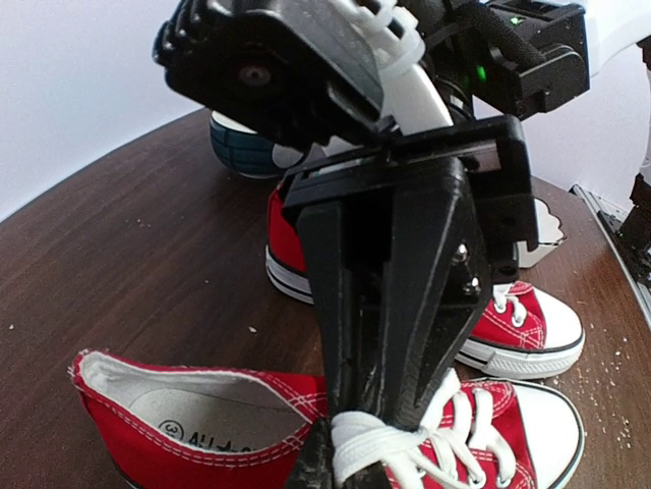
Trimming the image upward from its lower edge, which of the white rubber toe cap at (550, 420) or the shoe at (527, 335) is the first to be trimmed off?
the white rubber toe cap
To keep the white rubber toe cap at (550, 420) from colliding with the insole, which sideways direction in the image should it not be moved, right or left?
left
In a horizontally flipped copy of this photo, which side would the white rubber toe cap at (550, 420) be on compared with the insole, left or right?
left
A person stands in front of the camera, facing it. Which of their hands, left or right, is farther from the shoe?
right
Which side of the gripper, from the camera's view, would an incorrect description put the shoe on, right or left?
left
